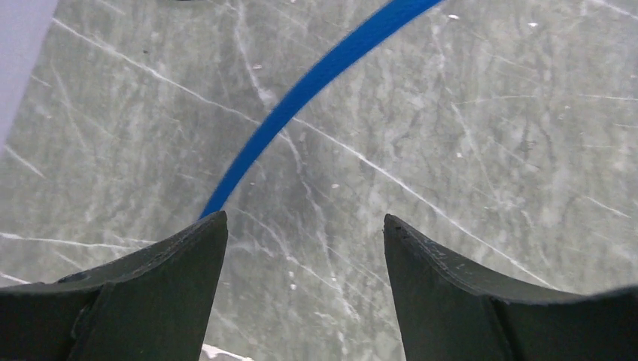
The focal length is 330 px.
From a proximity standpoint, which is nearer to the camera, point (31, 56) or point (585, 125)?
point (585, 125)

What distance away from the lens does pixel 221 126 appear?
0.311 meters

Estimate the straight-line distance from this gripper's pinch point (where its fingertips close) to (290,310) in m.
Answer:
0.157

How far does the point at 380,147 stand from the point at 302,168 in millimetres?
72

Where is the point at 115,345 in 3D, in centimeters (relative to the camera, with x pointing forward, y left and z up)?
(6.8, 4.3, -3.4)

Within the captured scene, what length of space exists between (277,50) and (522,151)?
0.782ft

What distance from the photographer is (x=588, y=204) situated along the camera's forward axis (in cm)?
25.4

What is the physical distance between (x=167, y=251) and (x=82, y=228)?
0.951 feet

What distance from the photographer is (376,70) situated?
0.297 meters

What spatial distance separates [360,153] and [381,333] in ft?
0.496

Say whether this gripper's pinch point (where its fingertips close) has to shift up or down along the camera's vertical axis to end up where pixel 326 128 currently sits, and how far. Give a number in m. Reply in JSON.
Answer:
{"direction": "up", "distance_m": 0.067}

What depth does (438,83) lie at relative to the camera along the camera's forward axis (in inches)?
11.31

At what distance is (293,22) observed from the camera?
31.7 cm

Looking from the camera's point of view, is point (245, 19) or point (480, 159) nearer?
point (480, 159)

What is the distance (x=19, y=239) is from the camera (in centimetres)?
32.4

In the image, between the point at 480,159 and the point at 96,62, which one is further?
the point at 96,62

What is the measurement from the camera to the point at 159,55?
1.096 feet

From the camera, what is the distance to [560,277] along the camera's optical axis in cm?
24.9

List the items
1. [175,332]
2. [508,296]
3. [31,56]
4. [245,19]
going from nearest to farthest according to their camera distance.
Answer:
[508,296]
[175,332]
[245,19]
[31,56]

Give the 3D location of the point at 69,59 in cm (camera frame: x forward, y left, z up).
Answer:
(35.0, 27.1, 13.5)

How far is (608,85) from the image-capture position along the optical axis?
0.266m

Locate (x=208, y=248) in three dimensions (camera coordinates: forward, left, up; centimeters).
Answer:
(12.4, 4.2, -2.5)

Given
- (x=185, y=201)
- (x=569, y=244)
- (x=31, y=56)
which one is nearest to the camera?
(x=569, y=244)

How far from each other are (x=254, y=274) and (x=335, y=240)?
7.7 centimetres

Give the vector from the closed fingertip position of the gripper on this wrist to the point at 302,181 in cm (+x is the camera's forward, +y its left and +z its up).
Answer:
(14.2, 0.8, 1.8)

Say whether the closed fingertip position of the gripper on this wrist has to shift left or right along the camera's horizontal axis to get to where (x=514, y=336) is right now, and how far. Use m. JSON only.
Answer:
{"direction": "right", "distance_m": 0.038}

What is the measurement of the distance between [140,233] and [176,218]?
0.128 feet
